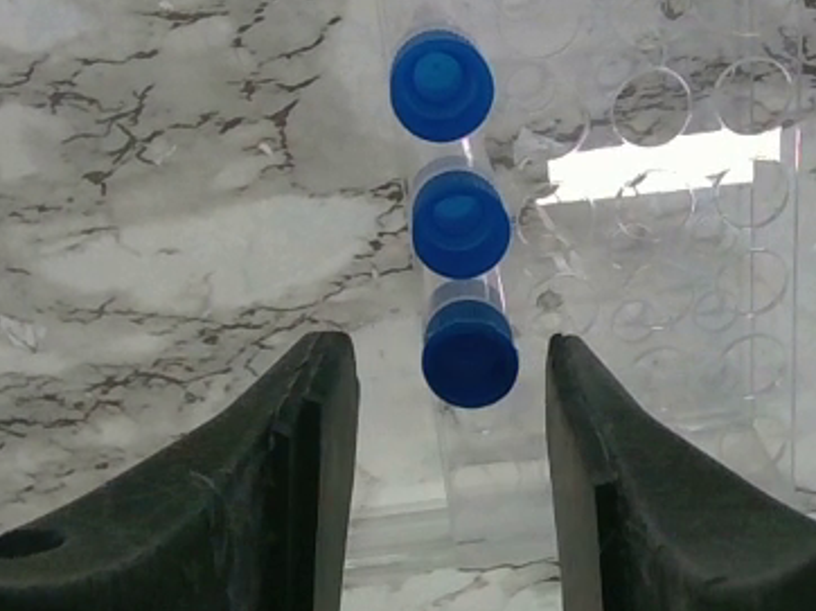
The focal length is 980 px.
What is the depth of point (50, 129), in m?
0.205
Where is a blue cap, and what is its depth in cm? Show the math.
Position in the image: (440, 73)
Opposite edges: (441, 30), (441, 140)
Span in the image = 140 - 30 = 110 px
True span: about 1.5 cm
Depth = focal length * true span / span in the image = 980 * 1.5 / 110 = 13.4 cm
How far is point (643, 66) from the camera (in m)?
0.209
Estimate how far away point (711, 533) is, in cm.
7.4
